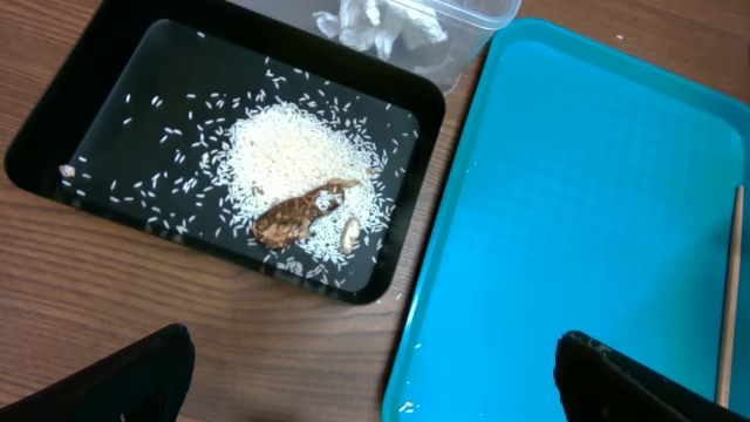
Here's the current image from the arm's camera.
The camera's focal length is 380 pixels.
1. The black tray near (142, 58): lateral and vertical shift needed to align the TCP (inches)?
Left by 7.6 inches and up by 1.9 inches
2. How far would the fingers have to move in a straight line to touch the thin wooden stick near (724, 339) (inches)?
15.6 inches
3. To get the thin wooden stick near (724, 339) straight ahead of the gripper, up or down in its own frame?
Down
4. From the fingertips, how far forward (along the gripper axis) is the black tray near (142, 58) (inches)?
10.4 inches
